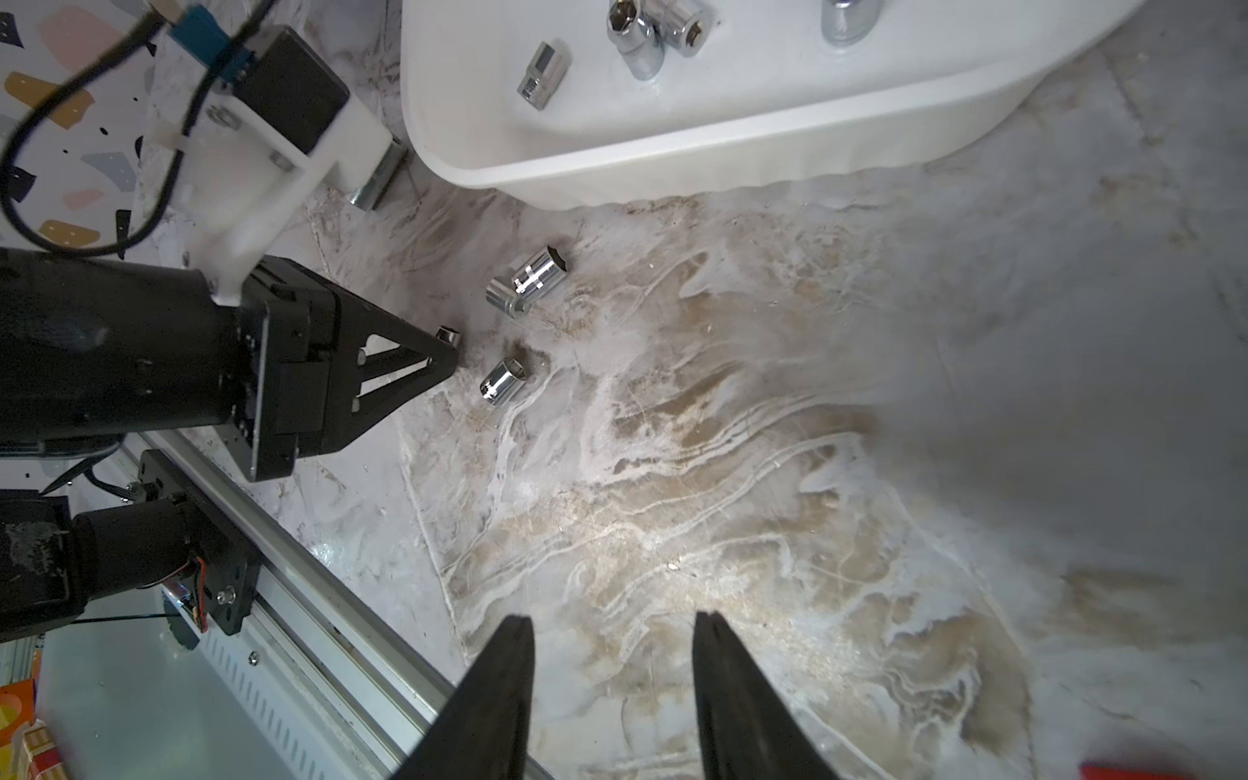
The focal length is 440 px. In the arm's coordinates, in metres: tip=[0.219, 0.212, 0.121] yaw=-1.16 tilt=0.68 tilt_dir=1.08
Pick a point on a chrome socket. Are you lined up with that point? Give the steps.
Chrome socket: at (504, 380)
Going straight down, the gripper lands at: (728, 525)
Gap right in the picture ≈ -0.111 m
Gap up in the picture ≈ 0.060 m
Picture right, in the arm's axes = (cos(yaw), sin(yaw)) = (cos(-1.16), sin(-1.16)) = (0.399, -0.917)
Picture up, in the arm's axes = (-sin(yaw), cos(yaw)) = (0.917, 0.399)
Move = gap right × picture right + gap up × picture up = -0.111 × (0.399, -0.917) + 0.060 × (0.917, 0.399) = (0.011, 0.126) m
Goal = tip + move = (0.219, 0.212) + (0.011, 0.126) = (0.230, 0.338) m
Distance to move = √(0.011² + 0.126²) = 0.126 m
Lined up (within 0.02 m)? 0.126 ≥ 0.02, so no
